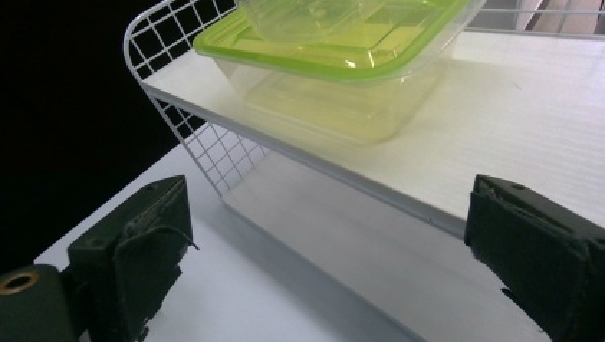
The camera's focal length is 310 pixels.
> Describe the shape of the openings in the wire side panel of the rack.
The openings in the wire panel are roughly square, forming a grid.
> distance camera the surface at column 243, row 322
Report lengths in cm.
32.7 cm
> Estimate, in the real 3D scene, the distance from the lime-green lid @ column 342, row 63 to the surface at column 532, row 124. Report lengths in cm.
9.5 cm
> How much farther from the camera is the surface at column 355, row 104 than the lime-green lid @ column 342, row 63 in cm?
3.3 cm
> distance the surface at column 255, row 145 and the surface at column 506, row 322
Report lengths in cm.
39.2 cm
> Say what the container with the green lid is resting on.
The container with the green lid is resting on a white shelf.
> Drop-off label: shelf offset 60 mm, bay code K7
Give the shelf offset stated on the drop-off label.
60 mm
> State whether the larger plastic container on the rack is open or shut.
The larger plastic container is shut.
